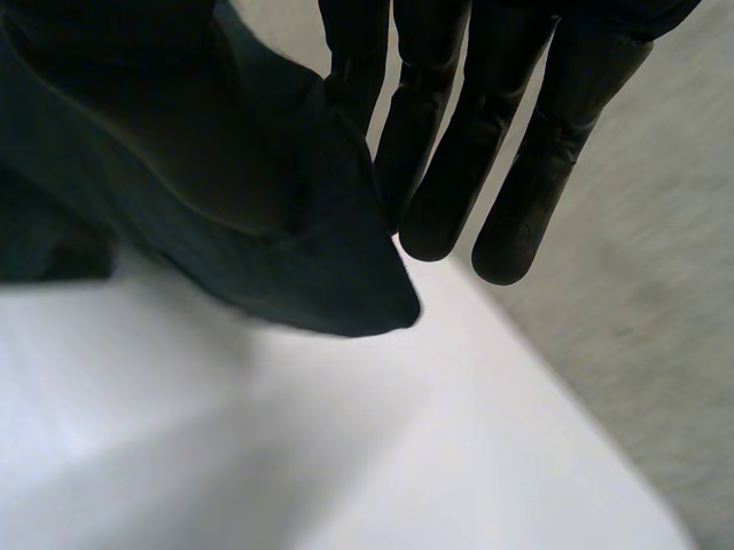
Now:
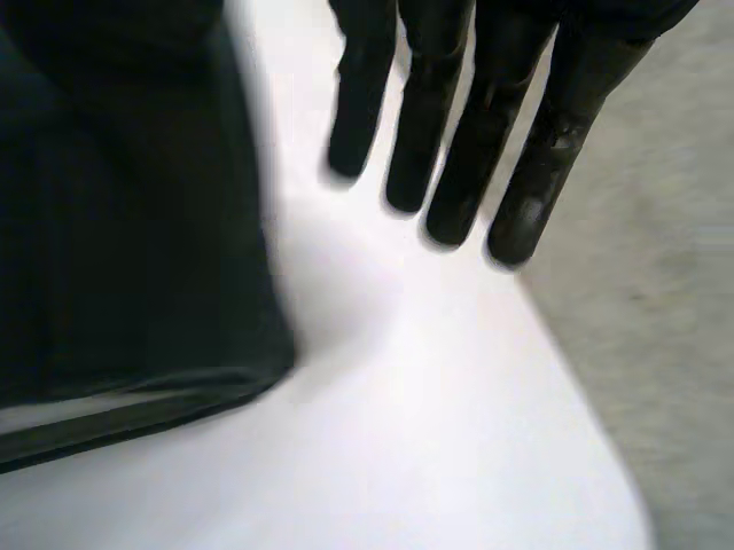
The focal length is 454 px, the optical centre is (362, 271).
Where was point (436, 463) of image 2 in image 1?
[452, 505]
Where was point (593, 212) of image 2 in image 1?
[567, 263]
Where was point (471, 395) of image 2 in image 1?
[480, 442]
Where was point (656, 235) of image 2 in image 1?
[625, 274]
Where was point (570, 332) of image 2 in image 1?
[574, 373]
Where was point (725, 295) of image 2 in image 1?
[699, 316]
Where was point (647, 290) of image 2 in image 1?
[631, 323]
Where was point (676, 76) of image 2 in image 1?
[603, 143]
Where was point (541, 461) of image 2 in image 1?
[560, 496]
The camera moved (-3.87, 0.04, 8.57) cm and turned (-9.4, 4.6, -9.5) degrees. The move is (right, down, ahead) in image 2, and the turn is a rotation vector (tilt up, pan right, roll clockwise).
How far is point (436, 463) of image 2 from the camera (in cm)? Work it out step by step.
In image 1: (452, 505)
Lens distortion: small
Corrected for the turn = (452, 505) rotated by (9.4, -4.6, 9.5) degrees = (379, 424)
Shift in x = 379 - 436 = -57 px
Pixels from centre = 379 - 362 = 17 px
Depth = (focal length * move right - pixels from centre * move ahead) / shift = (454 * (-3.87) - 17 * 8.57) / (-57) = (-1756.98 - 145.69) / (-57) = -1902.67 / (-57) = 33.4 cm
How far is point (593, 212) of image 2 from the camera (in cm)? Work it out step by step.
In image 1: (567, 263)
Lens distortion: small
Corrected for the turn = (567, 263) rotated by (9.4, -4.6, 9.5) degrees = (531, 220)
Shift in x = 531 - 593 = -62 px
Pixels from centre = 531 - 362 = 169 px
Depth = (focal length * move right - pixels from centre * move ahead) / shift = (454 * (-3.87) - 169 * 8.57) / (-62) = (-1756.98 - 1448.33) / (-62) = -3205.31 / (-62) = 51.7 cm
